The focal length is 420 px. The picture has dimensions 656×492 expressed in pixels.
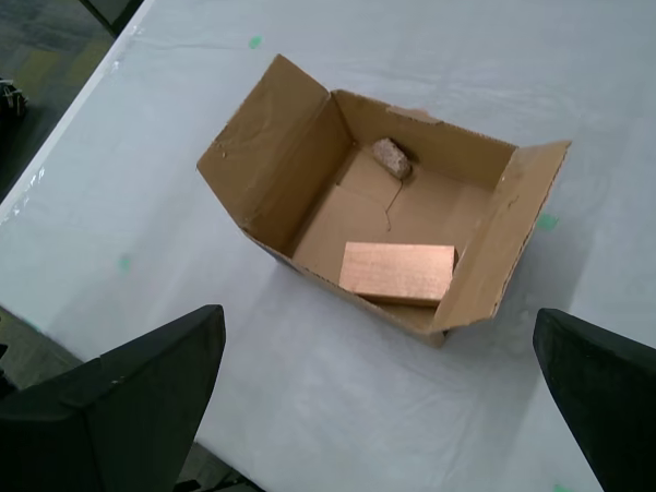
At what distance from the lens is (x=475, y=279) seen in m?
0.34

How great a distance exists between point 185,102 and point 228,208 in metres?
0.40

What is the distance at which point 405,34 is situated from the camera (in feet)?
2.12

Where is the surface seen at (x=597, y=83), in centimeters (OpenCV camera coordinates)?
(34.0, -20.5, 51.1)

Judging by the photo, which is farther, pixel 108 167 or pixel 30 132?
pixel 30 132

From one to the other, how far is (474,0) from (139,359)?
0.73 meters

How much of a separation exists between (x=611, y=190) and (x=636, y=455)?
481 mm

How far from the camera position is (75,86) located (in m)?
2.43

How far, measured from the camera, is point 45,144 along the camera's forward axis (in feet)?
2.74

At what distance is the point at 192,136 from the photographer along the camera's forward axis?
2.346ft

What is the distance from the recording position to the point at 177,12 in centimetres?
87.5

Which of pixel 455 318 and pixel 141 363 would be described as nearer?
pixel 141 363

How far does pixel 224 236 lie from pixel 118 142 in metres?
0.33

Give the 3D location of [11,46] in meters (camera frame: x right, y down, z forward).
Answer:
(-2.136, -1.349, 2.886)

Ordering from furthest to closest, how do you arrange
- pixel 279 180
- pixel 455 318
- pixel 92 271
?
pixel 92 271 → pixel 279 180 → pixel 455 318

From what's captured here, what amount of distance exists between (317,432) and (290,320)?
135 mm

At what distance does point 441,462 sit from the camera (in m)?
0.42

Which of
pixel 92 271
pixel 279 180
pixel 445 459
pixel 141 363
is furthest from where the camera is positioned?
pixel 92 271

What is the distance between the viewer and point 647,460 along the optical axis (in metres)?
0.07

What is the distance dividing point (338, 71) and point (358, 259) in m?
0.34

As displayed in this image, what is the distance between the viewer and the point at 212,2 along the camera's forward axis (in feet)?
2.78

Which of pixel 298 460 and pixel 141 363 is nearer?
pixel 141 363

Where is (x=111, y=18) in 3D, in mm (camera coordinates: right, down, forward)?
(-1158, -1224, 2270)
